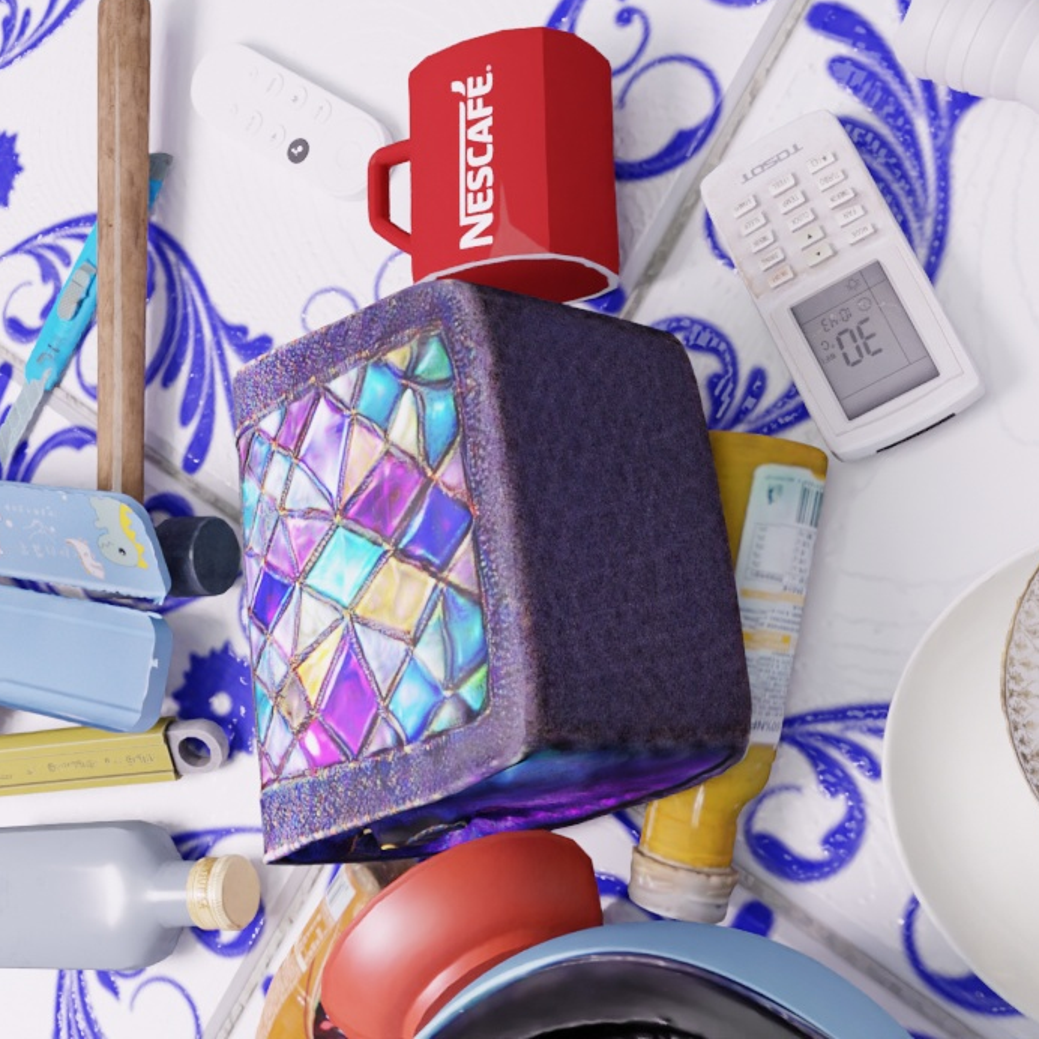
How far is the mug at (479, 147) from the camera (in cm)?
60.3
